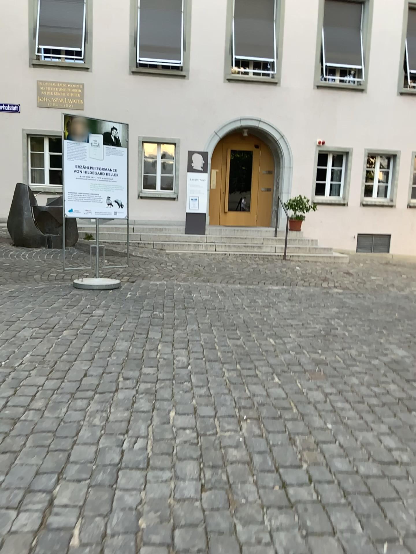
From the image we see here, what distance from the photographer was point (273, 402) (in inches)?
115

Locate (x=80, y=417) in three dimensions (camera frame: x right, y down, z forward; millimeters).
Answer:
(-692, 801, 2510)

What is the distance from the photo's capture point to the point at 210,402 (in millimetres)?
2838

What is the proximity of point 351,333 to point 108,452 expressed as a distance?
332 centimetres

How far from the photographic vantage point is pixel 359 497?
204cm

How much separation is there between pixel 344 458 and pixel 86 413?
1397 millimetres

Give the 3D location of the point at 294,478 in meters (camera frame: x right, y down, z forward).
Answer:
(0.40, 0.96, 2.13)

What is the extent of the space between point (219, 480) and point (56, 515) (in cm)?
70

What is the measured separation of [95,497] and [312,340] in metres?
2.98

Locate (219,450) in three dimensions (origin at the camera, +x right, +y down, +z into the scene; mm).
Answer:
(59, 898, 2305)

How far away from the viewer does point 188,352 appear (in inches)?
146

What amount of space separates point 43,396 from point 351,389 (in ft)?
6.81

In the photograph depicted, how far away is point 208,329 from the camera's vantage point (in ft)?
14.6

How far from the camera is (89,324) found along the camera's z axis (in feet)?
13.9

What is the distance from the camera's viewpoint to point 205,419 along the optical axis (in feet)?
8.55

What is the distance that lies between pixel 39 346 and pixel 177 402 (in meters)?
1.40

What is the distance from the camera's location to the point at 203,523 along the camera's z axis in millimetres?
1778

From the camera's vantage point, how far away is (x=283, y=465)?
2225mm
